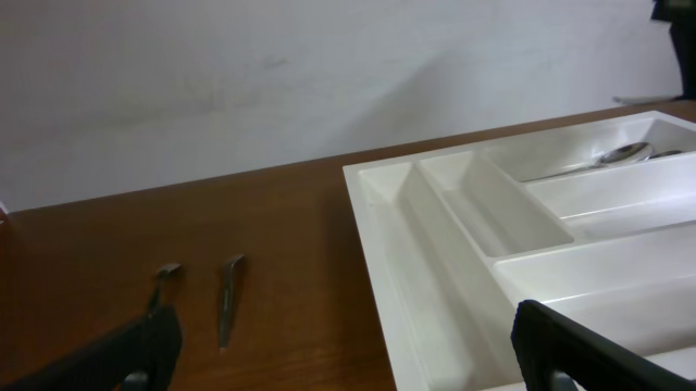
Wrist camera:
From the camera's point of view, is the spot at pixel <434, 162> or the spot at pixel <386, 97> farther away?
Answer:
spot at pixel <386, 97>
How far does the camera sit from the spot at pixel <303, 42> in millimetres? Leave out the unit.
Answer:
525
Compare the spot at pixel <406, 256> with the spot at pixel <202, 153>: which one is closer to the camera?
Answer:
spot at pixel <406, 256>
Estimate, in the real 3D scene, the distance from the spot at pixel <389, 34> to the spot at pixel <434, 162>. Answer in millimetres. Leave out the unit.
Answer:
224
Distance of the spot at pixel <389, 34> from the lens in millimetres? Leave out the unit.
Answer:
535
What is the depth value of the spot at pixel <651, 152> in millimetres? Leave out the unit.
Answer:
452
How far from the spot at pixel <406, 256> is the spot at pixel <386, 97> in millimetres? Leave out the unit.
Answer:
309
